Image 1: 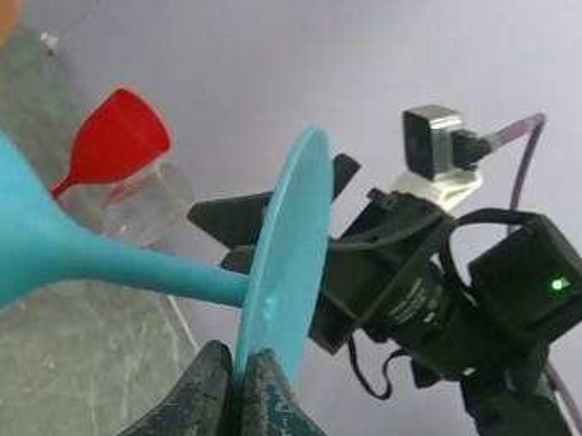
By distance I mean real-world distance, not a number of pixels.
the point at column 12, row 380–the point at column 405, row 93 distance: 55.3 centimeters
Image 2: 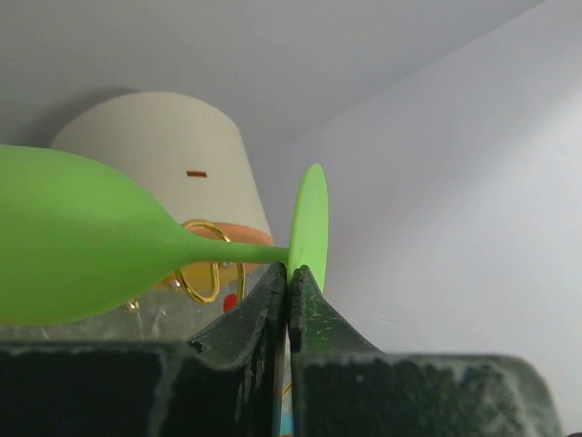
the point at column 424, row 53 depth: 76.0 centimeters
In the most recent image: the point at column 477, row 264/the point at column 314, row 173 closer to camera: The point at column 314, row 173
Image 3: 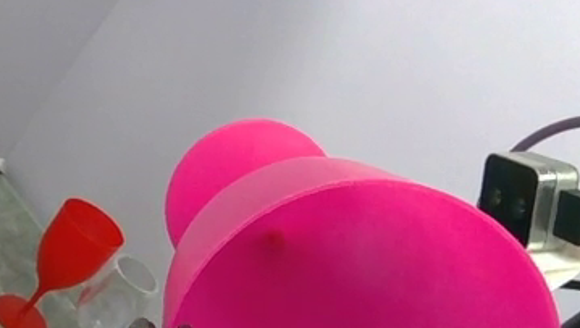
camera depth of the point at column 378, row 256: 17.9 centimeters
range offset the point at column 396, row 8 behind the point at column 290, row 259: 72.6 centimeters
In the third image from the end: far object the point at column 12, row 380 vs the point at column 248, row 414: The point at column 12, row 380
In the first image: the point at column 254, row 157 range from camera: 98.7 centimeters
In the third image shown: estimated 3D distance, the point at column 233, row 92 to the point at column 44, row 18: 27.8 centimeters
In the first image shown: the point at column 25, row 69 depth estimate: 97.9 centimeters
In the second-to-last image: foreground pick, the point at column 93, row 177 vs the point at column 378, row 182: The point at column 93, row 177
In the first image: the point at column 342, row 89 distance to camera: 94.2 centimeters
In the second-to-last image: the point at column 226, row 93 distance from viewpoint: 61.6 centimeters
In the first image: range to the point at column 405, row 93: 91.2 centimeters
